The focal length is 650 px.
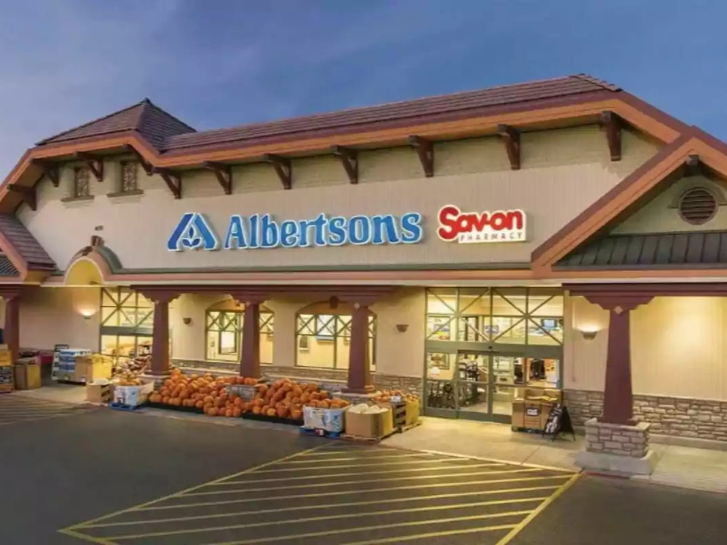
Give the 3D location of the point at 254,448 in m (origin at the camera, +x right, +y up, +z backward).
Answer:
(-2.62, -4.23, -15.61)

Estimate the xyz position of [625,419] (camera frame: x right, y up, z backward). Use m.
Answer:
(5.63, -3.16, -14.06)

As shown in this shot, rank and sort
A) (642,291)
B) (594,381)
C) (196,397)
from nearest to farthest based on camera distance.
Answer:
(642,291), (594,381), (196,397)

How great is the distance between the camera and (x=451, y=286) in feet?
62.0

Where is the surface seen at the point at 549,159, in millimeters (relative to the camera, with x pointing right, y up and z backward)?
(4771, 2912, -16741)

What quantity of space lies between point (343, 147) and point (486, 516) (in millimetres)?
11276

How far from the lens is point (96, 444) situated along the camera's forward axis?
1569cm

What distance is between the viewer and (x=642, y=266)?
13664 millimetres

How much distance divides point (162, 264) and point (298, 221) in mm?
5618

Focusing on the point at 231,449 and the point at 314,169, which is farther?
the point at 314,169

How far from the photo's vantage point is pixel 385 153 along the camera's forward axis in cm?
1896

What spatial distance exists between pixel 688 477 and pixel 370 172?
11.2 metres

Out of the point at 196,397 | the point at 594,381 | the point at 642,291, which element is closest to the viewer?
the point at 642,291

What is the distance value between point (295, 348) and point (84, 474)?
9781mm

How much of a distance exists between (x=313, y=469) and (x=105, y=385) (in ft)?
35.4

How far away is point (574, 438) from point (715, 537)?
6699mm

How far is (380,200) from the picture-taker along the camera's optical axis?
62.1 ft

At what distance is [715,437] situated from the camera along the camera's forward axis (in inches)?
615

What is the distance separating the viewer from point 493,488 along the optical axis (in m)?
12.5

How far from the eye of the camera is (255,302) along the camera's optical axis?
20.5 m

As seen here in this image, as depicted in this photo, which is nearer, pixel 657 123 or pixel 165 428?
pixel 657 123

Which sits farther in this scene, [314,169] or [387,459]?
[314,169]

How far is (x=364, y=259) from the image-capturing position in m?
19.0
